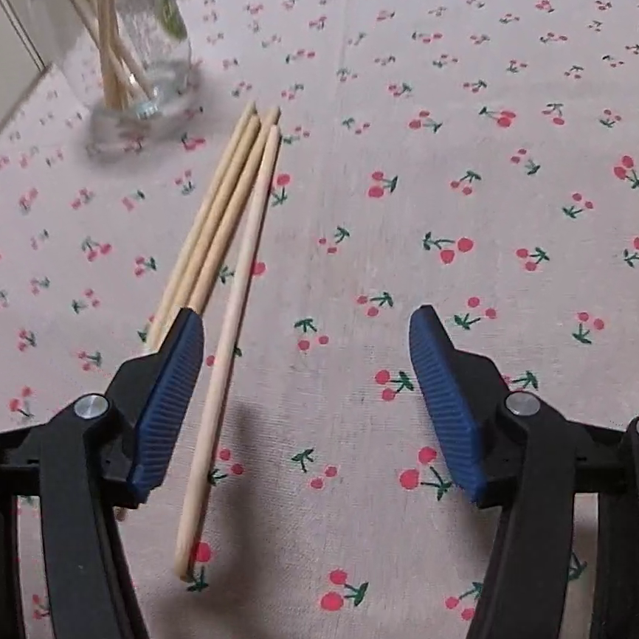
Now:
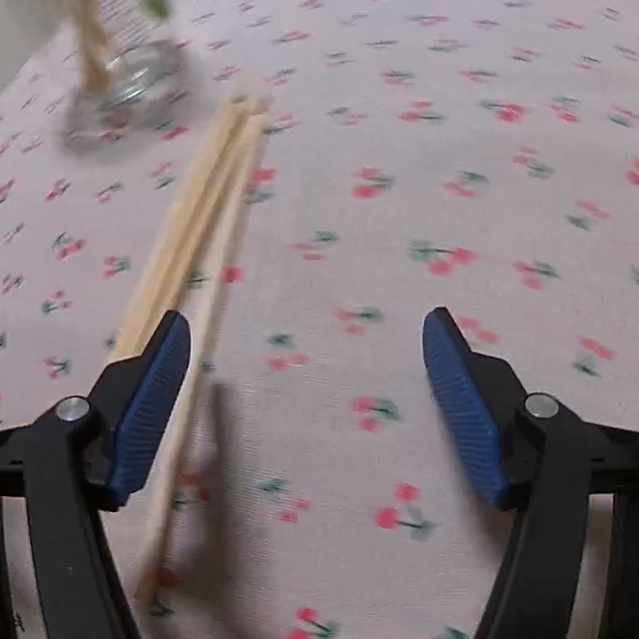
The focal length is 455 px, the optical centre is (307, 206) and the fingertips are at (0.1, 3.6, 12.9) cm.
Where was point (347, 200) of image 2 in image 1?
[359, 200]
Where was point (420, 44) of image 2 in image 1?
[421, 59]
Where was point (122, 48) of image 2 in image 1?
[142, 65]
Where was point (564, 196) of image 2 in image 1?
[556, 190]
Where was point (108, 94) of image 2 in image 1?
[128, 109]
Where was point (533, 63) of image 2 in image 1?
[525, 73]
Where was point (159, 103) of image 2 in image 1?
[177, 118]
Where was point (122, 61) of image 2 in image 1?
[142, 78]
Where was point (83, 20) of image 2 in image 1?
[104, 38]
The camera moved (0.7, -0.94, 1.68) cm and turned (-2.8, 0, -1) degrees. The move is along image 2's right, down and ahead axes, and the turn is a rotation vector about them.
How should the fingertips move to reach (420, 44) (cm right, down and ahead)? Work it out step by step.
Same point in image 1: (421, 59)
Lens distortion: too large to triangulate
Depth by eye ≈ 22.4 cm
Right of the camera ≈ 6.0 cm
Down from the camera ≈ -8.6 cm
From the fingertips = (right, down, depth) − fingertips = (6.0, -8.6, 22.4) − (0.1, 3.6, 12.9) = (5.9, -12.2, 9.5) cm
Would the fingertips close on that exact spot? no
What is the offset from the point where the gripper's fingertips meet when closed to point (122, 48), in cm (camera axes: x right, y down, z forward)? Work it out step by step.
Same point in image 1: (142, 65)
Lens distortion: too large to triangulate
Depth by eye ≈ 22.4 cm
Right of the camera ≈ -10.1 cm
Down from the camera ≈ -8.7 cm
From the fingertips = (right, down, depth) − fingertips = (-10.1, -8.7, 22.4) − (0.1, 3.6, 12.9) = (-10.2, -12.3, 9.5) cm
Would the fingertips close on that exact spot? no
